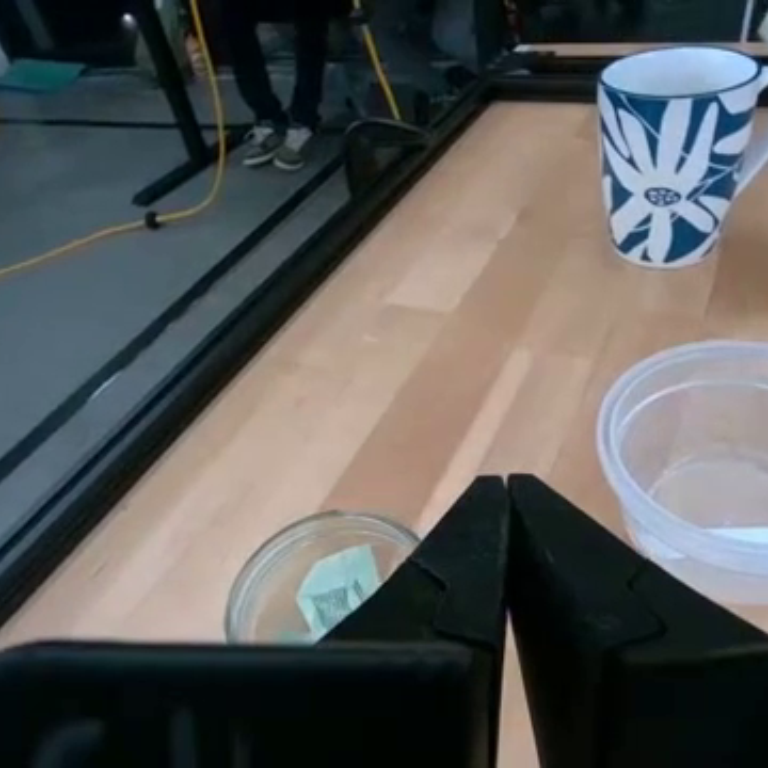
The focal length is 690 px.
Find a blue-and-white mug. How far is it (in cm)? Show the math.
Position in the image: (683, 154)
Edges: (694, 45), (706, 252)
Size in the image = sqrt((706 - 694)**2 + (252 - 45)**2) = 207 px
Actual size ~ 11.4 cm
Distance = focal length * actual size / size in the image = 690 * 11.4 / 207 = 38.0 cm
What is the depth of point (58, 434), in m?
1.801
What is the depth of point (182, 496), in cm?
32.4
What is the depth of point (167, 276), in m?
2.384
